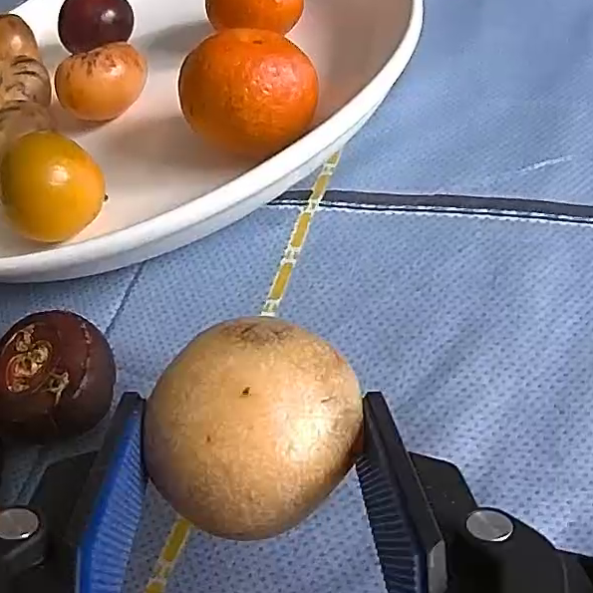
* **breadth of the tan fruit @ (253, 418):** 42 millimetres
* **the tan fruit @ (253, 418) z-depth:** 104 millimetres
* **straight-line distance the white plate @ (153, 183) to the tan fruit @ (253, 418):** 137 millimetres
